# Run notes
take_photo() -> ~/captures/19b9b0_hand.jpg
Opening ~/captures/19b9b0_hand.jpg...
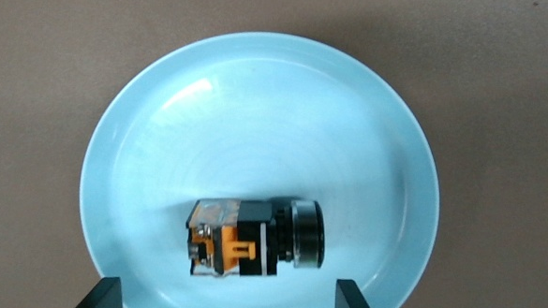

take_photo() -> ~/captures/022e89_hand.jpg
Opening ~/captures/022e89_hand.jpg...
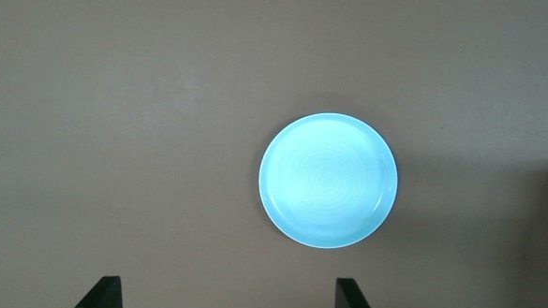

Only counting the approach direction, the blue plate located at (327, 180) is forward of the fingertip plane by 34.4 cm.
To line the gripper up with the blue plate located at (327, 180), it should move 11.6 cm to the right and 0.6 cm up.
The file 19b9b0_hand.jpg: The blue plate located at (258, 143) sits 19.3 cm from the camera.
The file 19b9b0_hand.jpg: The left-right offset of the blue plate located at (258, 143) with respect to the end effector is 1.4 cm to the right.
